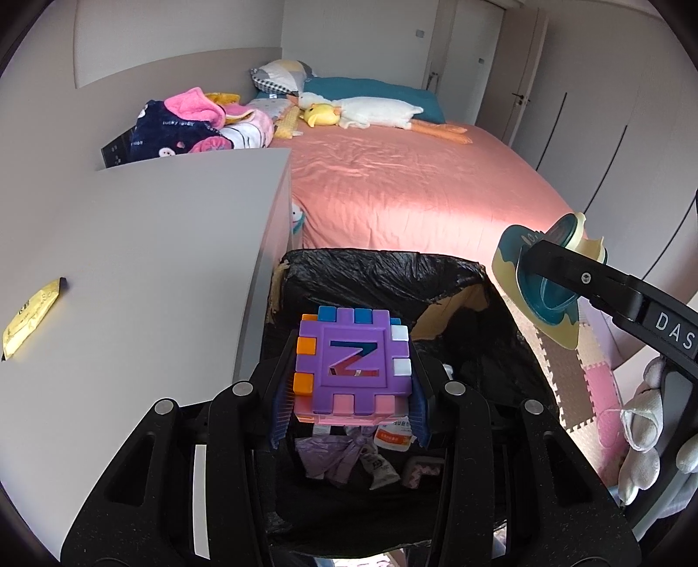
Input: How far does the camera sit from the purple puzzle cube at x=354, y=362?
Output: Close to 3 in.
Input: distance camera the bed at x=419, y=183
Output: I'd estimate 39 in.
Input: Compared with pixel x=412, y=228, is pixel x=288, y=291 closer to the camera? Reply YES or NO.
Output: YES
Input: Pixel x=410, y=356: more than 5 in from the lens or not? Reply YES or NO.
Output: NO
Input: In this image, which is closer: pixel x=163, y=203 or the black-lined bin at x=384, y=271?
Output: pixel x=163, y=203
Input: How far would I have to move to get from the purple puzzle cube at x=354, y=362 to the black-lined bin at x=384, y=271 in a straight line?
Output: Estimated: 13 in.
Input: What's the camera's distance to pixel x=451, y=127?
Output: Looks like 58 in.
